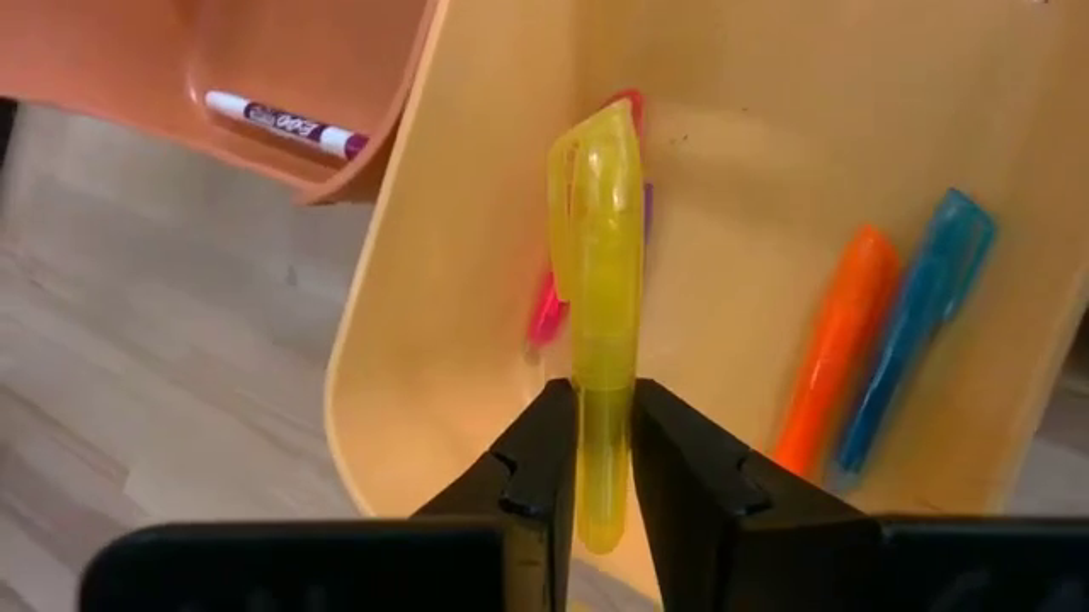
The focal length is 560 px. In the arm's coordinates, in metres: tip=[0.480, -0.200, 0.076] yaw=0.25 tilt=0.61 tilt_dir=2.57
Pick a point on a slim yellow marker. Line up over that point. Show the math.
Slim yellow marker: pixel (598, 323)
Going straight down, the gripper lands at: (606, 400)
Offset right in the image ≈ 0.005 m
Offset up in the image ≈ 0.014 m
Image right, in the arm's axes = (cos(yaw), sin(yaw)) = (cos(0.25), sin(0.25)) = (0.969, 0.247)
Image up, in the arm's axes = (-sin(yaw), cos(yaw)) = (-0.247, 0.969)
Move = offset right × image right + offset up × image up = 0.005 × (0.969, 0.247) + 0.014 × (-0.247, 0.969) = (0.001, 0.015) m
New position = tip + move = (0.480, -0.200) + (0.001, 0.015) = (0.481, -0.185) m
Length of the move = √(0.001² + 0.015²) = 0.015 m
Lined up already (within 0.02 m)? 0.015 < 0.02, so yes
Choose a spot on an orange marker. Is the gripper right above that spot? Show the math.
Orange marker: pixel (831, 354)
Going straight down, the gripper lands at: (606, 400)
Offset right in the image ≈ 0.041 m
Offset up in the image ≈ 0.008 m
Image right, in the arm's axes = (cos(yaw), sin(yaw)) = (cos(0.25), sin(0.25)) = (0.969, 0.247)
Image up, in the arm's axes = (-sin(yaw), cos(yaw)) = (-0.247, 0.969)
Move = offset right × image right + offset up × image up = 0.041 × (0.969, 0.247) + 0.008 × (-0.247, 0.969) = (0.038, 0.018) m
New position = tip + move = (0.480, -0.200) + (0.038, 0.018) = (0.518, -0.182) m
Length of the move = √(0.038² + 0.018²) = 0.042 m
Lined up (within 0.02 m)? 0.042 ≥ 0.02, so no
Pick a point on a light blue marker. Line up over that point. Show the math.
Light blue marker: pixel (916, 323)
Going straight down, the gripper lands at: (606, 400)
Offset right in the image ≈ 0.062 m
Offset up in the image ≈ 0.017 m
Image right, in the arm's axes = (cos(yaw), sin(yaw)) = (cos(0.25), sin(0.25)) = (0.969, 0.247)
Image up, in the arm's axes = (-sin(yaw), cos(yaw)) = (-0.247, 0.969)
Move = offset right × image right + offset up × image up = 0.062 × (0.969, 0.247) + 0.017 × (-0.247, 0.969) = (0.056, 0.032) m
New position = tip + move = (0.480, -0.200) + (0.056, 0.032) = (0.536, -0.168) m
Length of the move = √(0.056² + 0.032²) = 0.064 m
Lined up already (within 0.02 m)? 0.064 ≥ 0.02, so no
